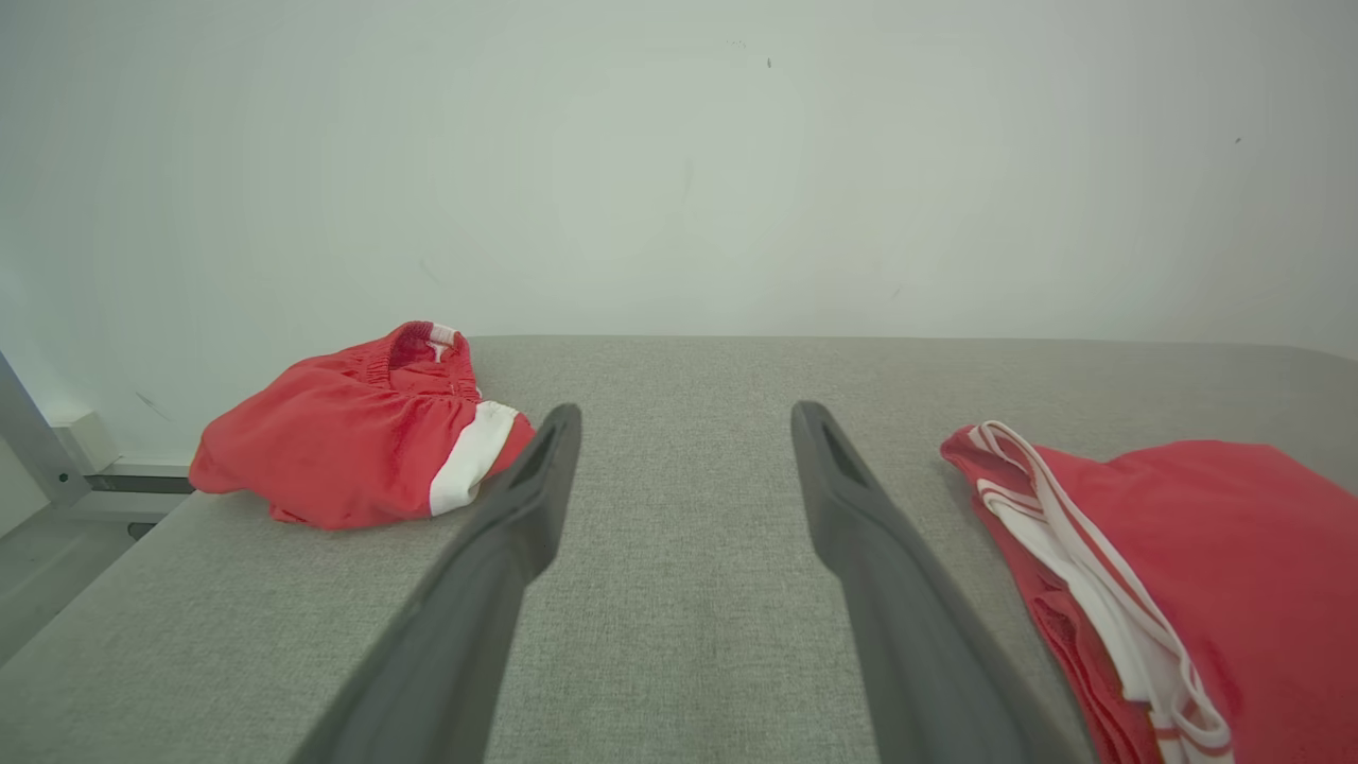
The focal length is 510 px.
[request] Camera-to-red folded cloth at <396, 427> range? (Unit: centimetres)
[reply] 26.8
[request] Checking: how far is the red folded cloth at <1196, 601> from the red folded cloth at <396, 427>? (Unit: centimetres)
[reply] 37.1
